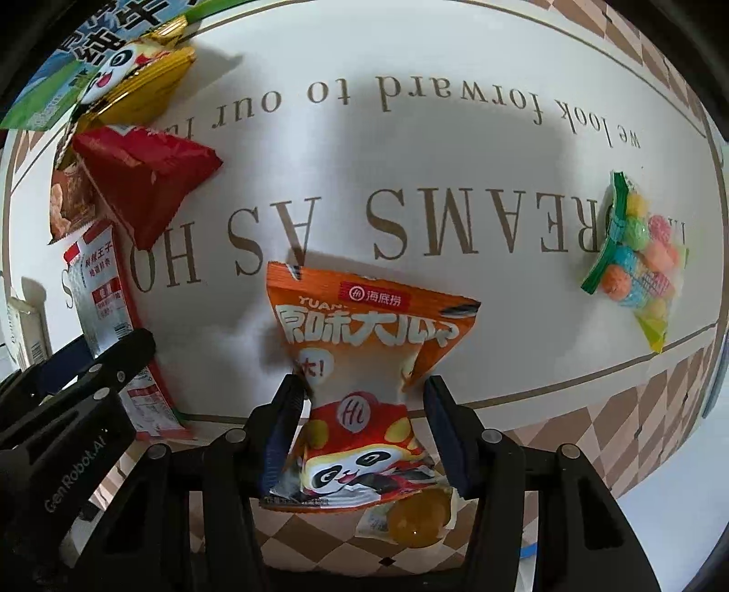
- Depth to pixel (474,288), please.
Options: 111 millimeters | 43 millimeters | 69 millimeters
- 111 millimeters
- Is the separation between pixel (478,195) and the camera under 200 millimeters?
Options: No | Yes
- Yes
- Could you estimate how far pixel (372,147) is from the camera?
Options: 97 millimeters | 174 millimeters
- 97 millimeters
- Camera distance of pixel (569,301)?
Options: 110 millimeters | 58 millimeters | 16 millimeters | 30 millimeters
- 110 millimeters
